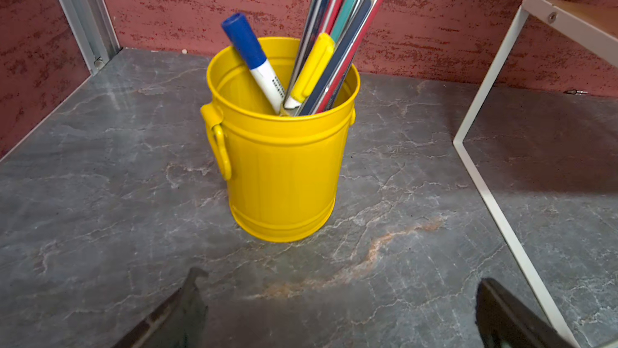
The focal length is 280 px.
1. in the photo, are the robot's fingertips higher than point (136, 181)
No.
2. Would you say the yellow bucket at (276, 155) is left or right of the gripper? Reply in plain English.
In this image, the yellow bucket sits on the gripper's left.
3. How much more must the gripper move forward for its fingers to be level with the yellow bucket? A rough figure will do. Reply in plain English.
The approach-axis offset between the TCP and the yellow bucket is 7 cm.
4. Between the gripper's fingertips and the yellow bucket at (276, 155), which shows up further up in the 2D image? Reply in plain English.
The yellow bucket at (276, 155) is further up in the 2D image.
